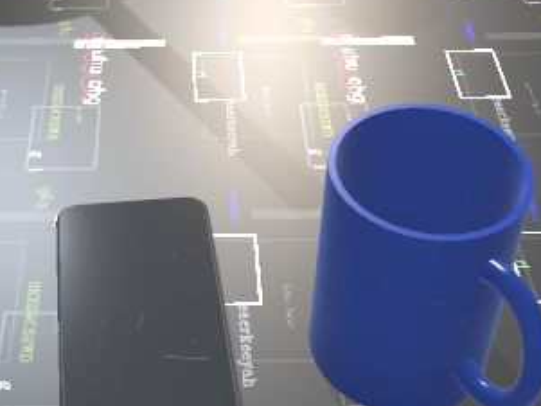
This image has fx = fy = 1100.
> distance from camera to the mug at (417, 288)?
16.7 inches, roughly.
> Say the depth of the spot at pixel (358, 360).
18.3 inches, roughly.
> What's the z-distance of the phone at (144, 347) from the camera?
I'd estimate 19.2 inches.
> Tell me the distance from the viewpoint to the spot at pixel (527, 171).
The spot at pixel (527, 171) sits about 17.1 inches away.
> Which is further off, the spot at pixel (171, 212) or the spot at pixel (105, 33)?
The spot at pixel (105, 33) is farther.
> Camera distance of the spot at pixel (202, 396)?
The spot at pixel (202, 396) sits about 18.5 inches away.
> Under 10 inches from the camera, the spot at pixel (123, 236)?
No
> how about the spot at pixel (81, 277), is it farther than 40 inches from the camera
No
